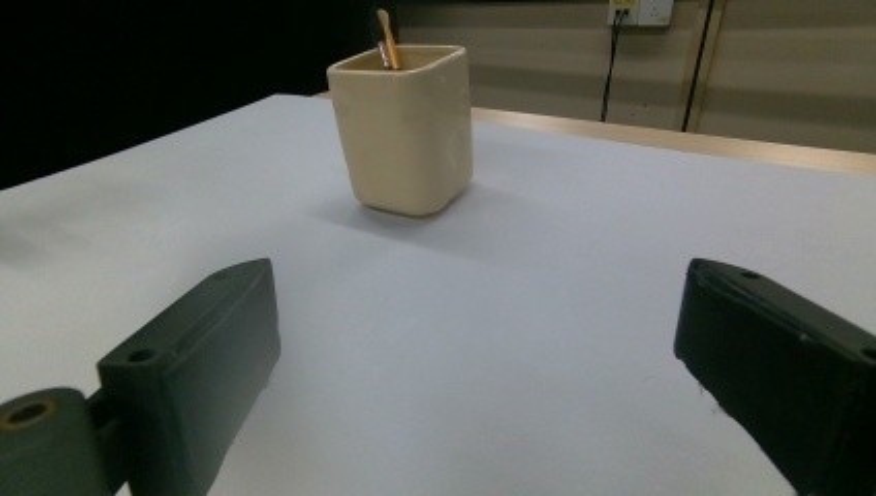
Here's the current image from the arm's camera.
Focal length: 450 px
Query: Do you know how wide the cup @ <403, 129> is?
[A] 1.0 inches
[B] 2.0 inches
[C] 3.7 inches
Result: C
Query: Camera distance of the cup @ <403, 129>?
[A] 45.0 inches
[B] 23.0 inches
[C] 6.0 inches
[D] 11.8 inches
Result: D
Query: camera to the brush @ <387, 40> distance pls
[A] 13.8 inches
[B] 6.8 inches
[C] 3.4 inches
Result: A
